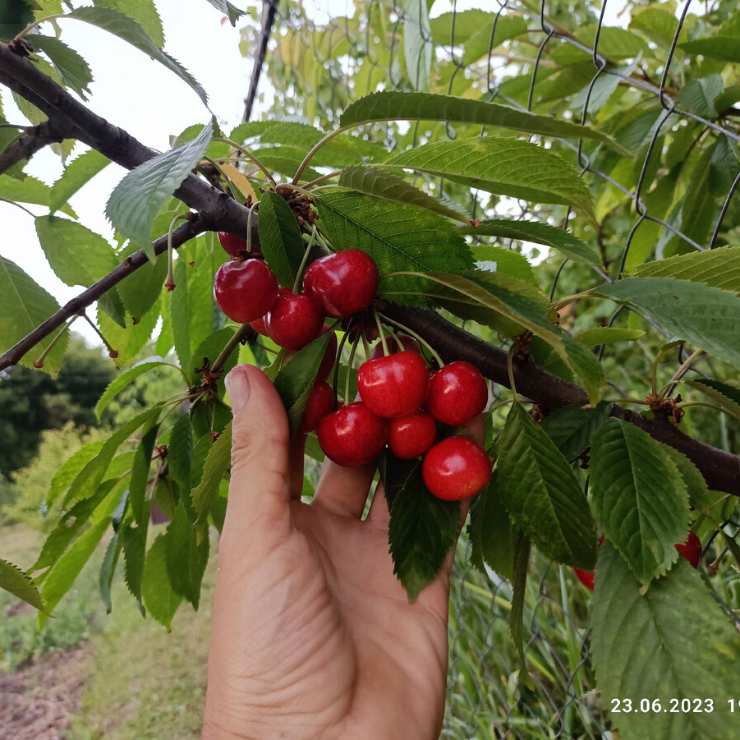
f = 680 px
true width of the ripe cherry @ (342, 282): 2.4 cm.
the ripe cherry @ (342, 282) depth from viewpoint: 21.5 cm.
